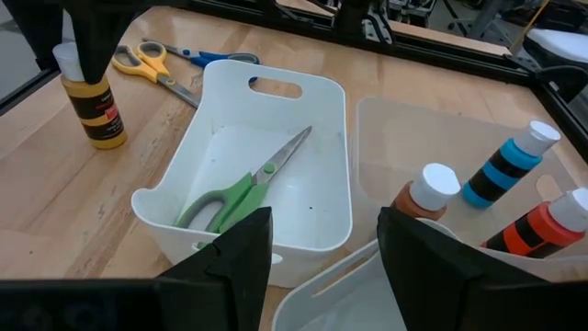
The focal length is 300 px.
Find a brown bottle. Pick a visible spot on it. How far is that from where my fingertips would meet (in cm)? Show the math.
Where the fingertips would meet: pixel (324, 218), depth ≈ 10.9 cm
Brown bottle: pixel (424, 197), depth ≈ 20.2 cm
Ahead = object depth - fingertip depth = 20.2 - 10.9 = 9.3 cm
Right of the fingertips ≈ 7.7 cm
Down from the fingertips ≈ 0.2 cm
Total distance = sqrt(ahead^2 + right^2 + down^2) = sqrt(9.3^2 + 7.7^2 + 0.2^2) = 12.1 cm
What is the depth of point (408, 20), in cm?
194.9
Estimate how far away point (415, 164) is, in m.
0.354
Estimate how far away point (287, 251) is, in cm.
17.6
